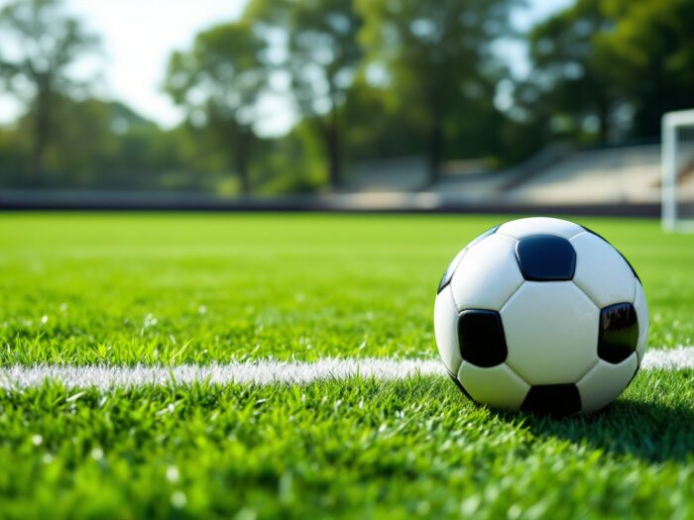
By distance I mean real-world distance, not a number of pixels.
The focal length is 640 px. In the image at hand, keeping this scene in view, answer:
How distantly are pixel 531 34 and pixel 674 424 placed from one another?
49872mm

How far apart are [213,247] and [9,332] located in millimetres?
8902

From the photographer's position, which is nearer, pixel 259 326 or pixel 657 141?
pixel 259 326

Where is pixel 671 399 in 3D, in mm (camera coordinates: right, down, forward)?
(1144, 493, 2238)

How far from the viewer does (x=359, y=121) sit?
50678 mm

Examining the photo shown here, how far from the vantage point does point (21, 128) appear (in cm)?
5009

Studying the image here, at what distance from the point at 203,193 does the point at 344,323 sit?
178 ft

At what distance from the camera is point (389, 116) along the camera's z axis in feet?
175

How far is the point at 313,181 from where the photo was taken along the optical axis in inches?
2037

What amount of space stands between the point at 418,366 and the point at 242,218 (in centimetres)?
2843

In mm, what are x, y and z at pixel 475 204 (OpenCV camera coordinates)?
(6633, -2868, 32963)

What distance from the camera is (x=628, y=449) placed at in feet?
5.75

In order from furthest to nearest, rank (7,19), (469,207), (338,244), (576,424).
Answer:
(7,19)
(469,207)
(338,244)
(576,424)

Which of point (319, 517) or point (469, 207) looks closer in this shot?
point (319, 517)

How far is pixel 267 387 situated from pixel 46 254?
8.47 metres

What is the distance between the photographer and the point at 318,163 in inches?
2388

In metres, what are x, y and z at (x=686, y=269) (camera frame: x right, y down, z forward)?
(4.08, 0.12, 7.62)

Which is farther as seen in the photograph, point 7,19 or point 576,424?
point 7,19

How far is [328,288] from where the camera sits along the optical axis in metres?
5.83

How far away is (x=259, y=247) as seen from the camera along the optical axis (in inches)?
482

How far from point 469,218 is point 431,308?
2565 centimetres

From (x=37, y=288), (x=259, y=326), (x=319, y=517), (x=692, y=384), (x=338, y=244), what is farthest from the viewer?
(x=338, y=244)

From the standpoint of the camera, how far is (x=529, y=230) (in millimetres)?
2254
